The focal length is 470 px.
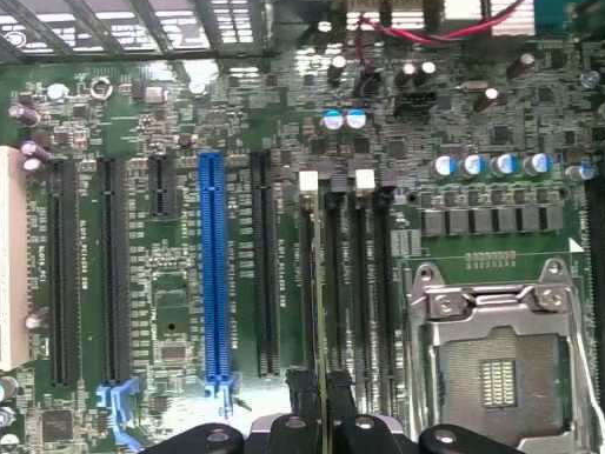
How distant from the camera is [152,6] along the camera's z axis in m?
0.151

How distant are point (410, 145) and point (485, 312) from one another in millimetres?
76

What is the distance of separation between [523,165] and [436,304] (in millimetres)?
71

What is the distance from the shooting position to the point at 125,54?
0.616ft

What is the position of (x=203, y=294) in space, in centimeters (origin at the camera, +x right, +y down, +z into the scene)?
(-4.0, 2.7, 18.6)

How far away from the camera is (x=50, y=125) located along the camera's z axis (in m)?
0.190

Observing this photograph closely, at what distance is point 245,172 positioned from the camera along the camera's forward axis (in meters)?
0.194

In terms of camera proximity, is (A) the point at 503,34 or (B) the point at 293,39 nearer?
(A) the point at 503,34

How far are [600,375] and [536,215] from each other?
0.074 meters

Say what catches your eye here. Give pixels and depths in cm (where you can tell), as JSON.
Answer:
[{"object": "ram", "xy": [323, 427]}, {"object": "empty CPU socket", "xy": [498, 373], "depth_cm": 19.4}]

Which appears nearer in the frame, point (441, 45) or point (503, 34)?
point (503, 34)

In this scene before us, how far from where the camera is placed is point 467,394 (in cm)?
19.3

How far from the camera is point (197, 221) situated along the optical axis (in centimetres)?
19.2

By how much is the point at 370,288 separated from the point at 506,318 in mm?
57

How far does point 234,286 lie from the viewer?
0.628ft

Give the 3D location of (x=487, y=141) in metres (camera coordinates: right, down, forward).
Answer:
(0.080, -0.037, 0.199)

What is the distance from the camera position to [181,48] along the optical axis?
187 mm
